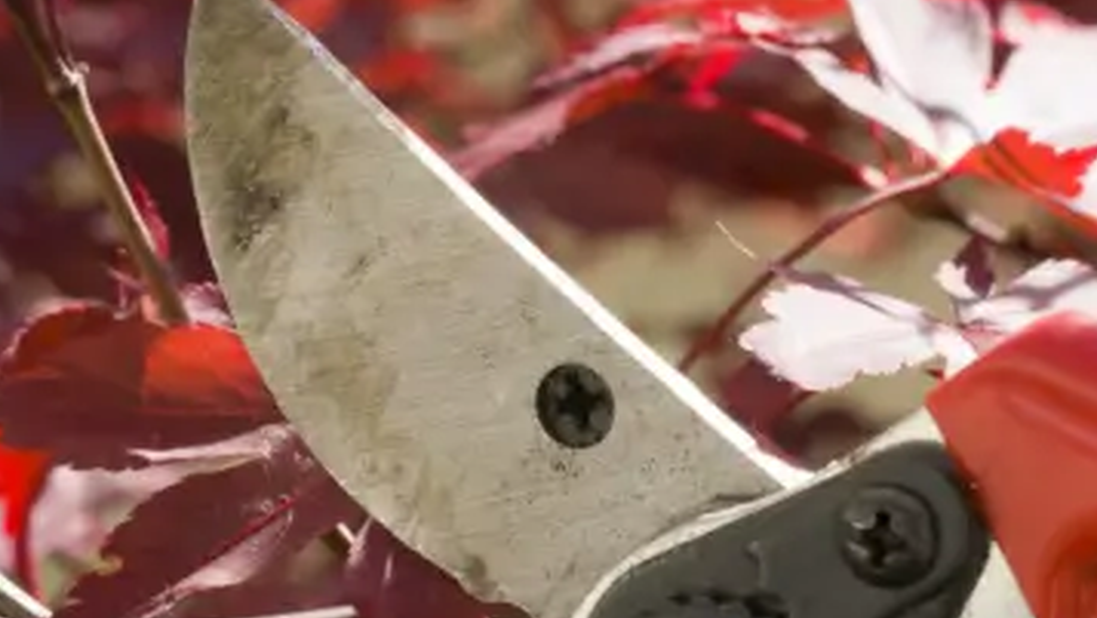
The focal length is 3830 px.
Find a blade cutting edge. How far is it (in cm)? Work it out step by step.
Pixel: (431, 330)
Opposite edges: (192, 23), (634, 545)
Span in the image = sqrt((634 - 192)^2 + (545 - 23)^2) = 684 px
True span: about 5.1 cm
Depth = focal length * true span / span in the image = 3830 * 5.1 / 684 = 28.6 cm
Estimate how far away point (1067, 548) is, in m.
0.270
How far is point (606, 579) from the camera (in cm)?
28.8
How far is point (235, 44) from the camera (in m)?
0.284
